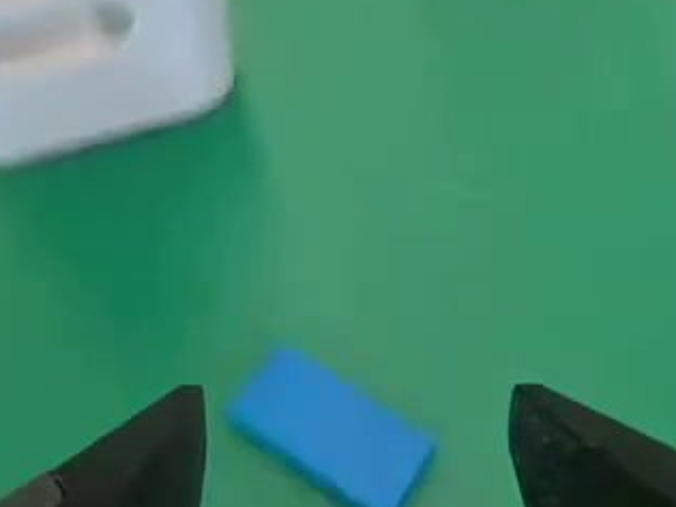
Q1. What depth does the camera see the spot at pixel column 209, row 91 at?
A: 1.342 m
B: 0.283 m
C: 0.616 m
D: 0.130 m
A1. B

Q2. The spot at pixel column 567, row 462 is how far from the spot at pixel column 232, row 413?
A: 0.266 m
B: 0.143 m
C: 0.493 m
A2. B

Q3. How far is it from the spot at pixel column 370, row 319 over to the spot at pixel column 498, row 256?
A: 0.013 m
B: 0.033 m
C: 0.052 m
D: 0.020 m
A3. C

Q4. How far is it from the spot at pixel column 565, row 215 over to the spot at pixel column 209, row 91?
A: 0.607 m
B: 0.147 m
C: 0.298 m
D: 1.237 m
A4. B

